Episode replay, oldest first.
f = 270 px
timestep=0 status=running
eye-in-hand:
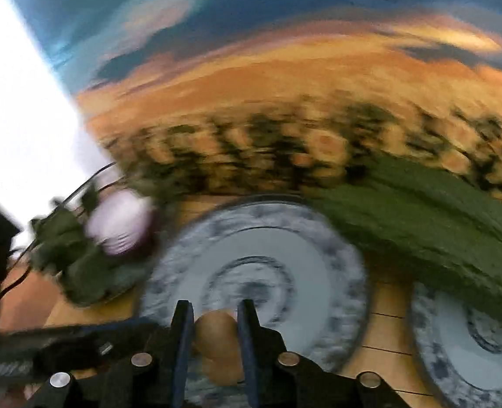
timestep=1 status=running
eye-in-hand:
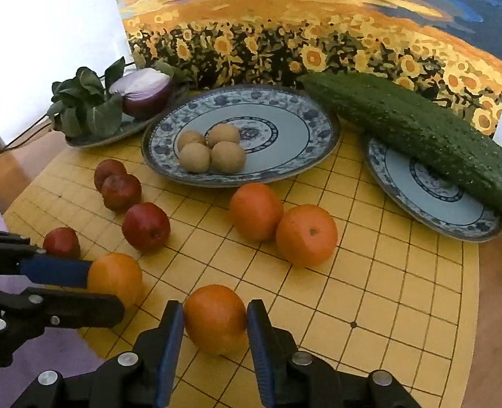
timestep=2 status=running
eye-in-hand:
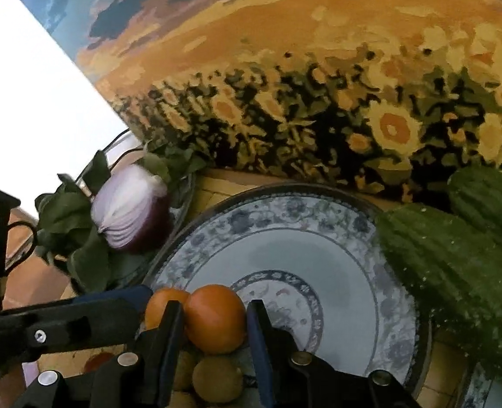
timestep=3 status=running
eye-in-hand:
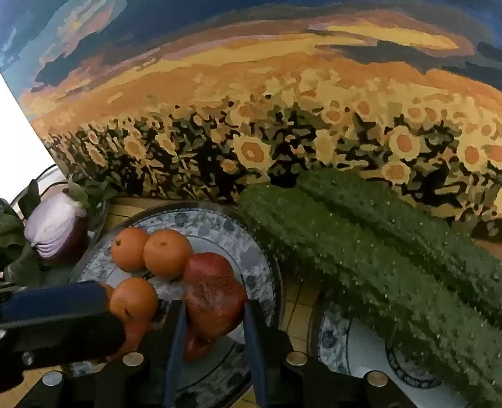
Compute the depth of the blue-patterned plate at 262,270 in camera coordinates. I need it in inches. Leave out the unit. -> 6.5
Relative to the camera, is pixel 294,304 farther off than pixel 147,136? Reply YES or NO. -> NO
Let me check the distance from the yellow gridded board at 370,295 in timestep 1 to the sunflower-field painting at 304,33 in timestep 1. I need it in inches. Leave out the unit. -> 10.0
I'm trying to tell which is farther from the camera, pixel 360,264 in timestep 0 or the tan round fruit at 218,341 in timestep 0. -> pixel 360,264 in timestep 0
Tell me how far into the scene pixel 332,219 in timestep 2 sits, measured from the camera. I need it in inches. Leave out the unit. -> 6.0
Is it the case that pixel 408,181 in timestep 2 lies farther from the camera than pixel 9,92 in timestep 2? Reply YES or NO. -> NO
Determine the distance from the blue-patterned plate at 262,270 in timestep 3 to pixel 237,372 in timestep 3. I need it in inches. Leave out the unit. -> 2.5
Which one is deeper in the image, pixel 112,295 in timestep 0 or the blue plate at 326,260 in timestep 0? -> pixel 112,295 in timestep 0
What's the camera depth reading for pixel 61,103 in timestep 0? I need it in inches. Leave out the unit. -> 13.3
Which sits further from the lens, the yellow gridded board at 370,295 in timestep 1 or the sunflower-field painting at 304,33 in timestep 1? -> sunflower-field painting
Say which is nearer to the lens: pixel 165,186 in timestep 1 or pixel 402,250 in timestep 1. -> pixel 402,250 in timestep 1
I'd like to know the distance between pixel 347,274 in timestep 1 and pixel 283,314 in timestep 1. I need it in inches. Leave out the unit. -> 1.8
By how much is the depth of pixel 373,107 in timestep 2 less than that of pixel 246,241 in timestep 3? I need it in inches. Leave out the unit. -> 2.7
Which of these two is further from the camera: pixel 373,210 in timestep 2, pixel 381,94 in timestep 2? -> pixel 373,210 in timestep 2
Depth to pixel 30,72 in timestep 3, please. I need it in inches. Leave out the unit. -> 7.1
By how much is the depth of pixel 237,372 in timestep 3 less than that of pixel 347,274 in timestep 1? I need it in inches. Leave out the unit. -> 1.0
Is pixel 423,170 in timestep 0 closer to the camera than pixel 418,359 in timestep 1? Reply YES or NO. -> NO
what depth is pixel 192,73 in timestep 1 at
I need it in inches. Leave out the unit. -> 13.2
